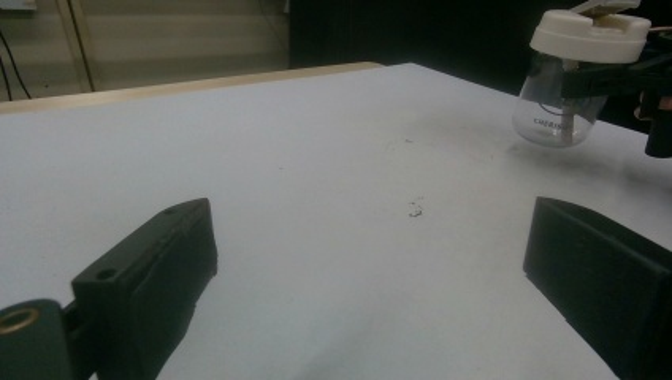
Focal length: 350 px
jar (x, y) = (544, 103)
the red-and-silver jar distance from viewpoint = not found
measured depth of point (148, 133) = 12.1 in
